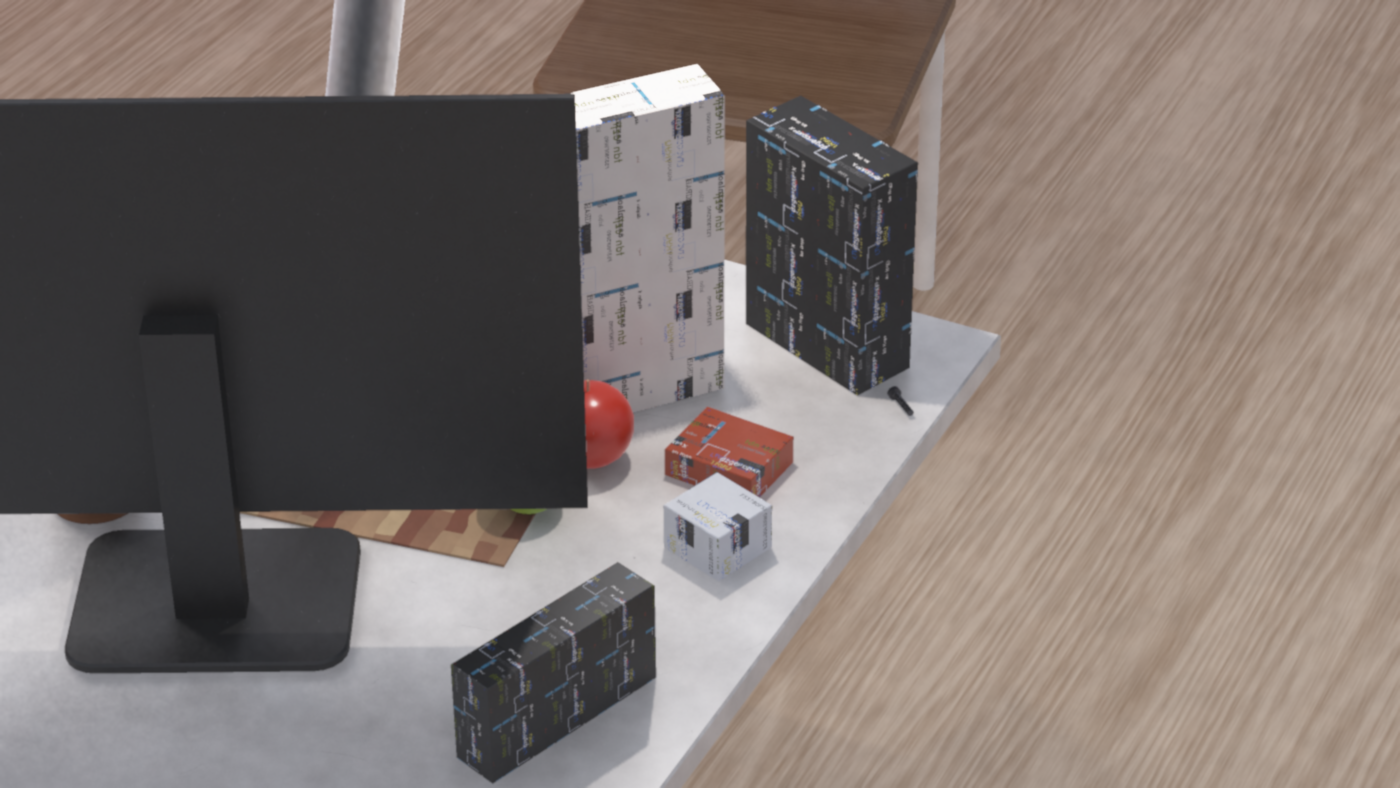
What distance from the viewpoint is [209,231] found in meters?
2.336

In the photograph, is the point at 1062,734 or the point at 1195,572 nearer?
the point at 1062,734

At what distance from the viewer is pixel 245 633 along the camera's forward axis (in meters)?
2.501

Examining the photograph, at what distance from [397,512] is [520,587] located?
0.461 ft

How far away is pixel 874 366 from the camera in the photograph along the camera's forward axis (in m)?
2.765

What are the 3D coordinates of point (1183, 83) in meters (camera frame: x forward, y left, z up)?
(4.709, -0.707, 0.454)

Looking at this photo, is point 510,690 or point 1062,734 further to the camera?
point 1062,734

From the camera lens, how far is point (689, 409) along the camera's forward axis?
9.035 feet

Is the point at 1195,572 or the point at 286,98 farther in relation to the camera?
the point at 1195,572

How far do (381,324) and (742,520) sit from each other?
0.354 m

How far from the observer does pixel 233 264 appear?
7.721 ft

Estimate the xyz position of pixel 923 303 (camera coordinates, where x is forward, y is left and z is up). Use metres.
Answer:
(4.249, -0.295, 0.119)

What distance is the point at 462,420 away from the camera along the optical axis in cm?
243.8

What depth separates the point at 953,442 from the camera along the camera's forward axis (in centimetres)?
400.1

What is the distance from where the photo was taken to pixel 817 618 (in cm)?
372.6

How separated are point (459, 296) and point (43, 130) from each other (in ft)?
1.058

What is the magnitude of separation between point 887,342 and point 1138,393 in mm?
1380
